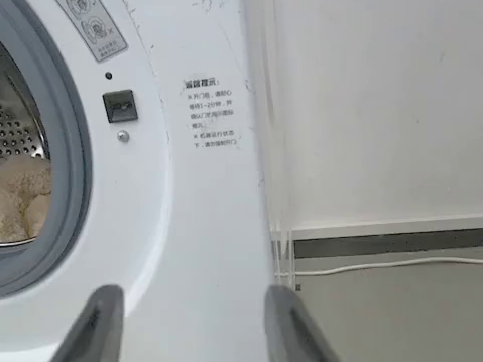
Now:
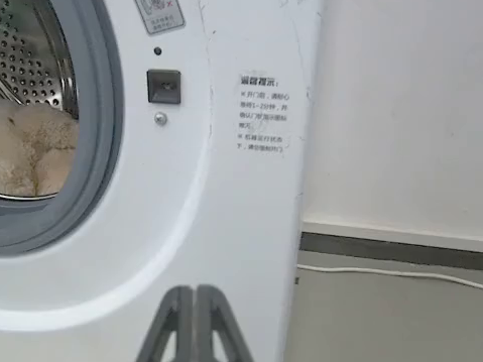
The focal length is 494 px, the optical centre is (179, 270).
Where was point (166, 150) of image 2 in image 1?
[133, 165]
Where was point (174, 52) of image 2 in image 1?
[123, 74]
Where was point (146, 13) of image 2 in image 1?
[92, 43]
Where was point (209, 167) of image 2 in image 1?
[173, 172]
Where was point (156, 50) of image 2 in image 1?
[107, 75]
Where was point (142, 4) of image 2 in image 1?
[87, 36]
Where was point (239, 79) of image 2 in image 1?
[183, 84]
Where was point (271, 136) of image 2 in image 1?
[223, 131]
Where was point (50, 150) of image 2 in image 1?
[37, 196]
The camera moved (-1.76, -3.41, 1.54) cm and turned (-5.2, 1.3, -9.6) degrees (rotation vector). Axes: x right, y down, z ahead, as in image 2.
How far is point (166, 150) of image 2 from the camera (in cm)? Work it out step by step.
Match in image 1: (133, 165)
Lens distortion: small
Without the rotation = (133, 165) rotated by (5.2, -1.3, 9.6) degrees = (143, 110)
Parallax in y = 110 - 150 = -40 px
Pixels from centre = 110 - 270 = -160 px
Depth = (focal length * move down - pixels from centre * move ahead) / parallax = (494 * (-3.41) - (-160) * 1.54) / (-40) = (-1684.54 - (-246.4)) / (-40) = -1438.14 / (-40) = 36.0 cm
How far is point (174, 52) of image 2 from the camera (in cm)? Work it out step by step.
Match in image 1: (123, 74)
Lens distortion: small
Without the rotation = (123, 74) rotated by (5.2, -1.3, 9.6) degrees = (148, 12)
Parallax in y = 12 - 52 = -40 px
Pixels from centre = 12 - 270 = -258 px
Depth = (focal length * move down - pixels from centre * move ahead) / parallax = (494 * (-3.41) - (-258) * 1.54) / (-40) = (-1684.54 - (-397.32)) / (-40) = -1287.22 / (-40) = 32.2 cm
